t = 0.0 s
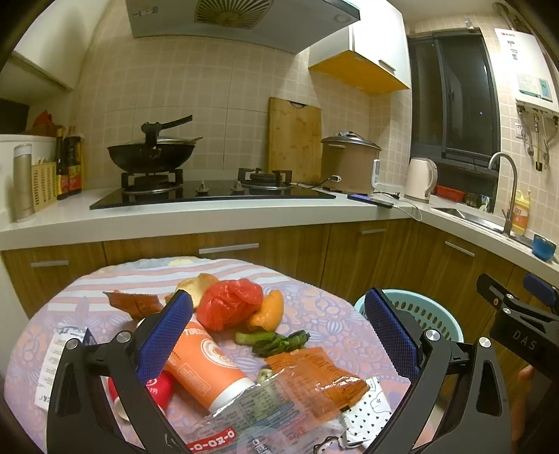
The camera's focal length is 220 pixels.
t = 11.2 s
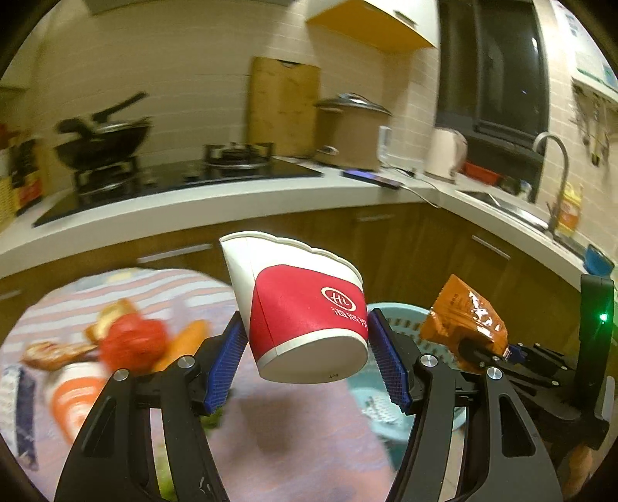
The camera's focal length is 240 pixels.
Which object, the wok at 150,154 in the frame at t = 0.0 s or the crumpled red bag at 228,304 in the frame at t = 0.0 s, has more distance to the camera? The wok.
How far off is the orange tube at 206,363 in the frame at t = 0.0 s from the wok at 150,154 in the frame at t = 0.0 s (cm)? 53.8 centimeters.
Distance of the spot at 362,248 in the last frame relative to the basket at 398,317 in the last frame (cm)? 27.5 centimeters.
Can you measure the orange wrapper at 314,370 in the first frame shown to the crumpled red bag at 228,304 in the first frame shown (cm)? 11.9 centimeters.
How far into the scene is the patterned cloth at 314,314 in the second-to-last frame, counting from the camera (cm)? 31.1 centimeters.
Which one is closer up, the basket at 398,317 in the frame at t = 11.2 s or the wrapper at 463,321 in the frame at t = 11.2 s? The wrapper.
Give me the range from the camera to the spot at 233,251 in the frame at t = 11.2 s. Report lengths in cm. 11.6 centimeters.
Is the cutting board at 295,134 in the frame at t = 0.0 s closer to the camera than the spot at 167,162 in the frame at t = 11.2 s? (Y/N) N.
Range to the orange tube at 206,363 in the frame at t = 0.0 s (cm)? 15.6 centimeters.
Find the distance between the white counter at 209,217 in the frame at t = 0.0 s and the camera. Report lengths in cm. 43.4 centimeters.
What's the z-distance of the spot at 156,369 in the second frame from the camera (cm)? 17.2 centimeters.
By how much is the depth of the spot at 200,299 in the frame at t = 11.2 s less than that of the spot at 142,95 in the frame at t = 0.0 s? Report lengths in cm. 37.5 centimeters.
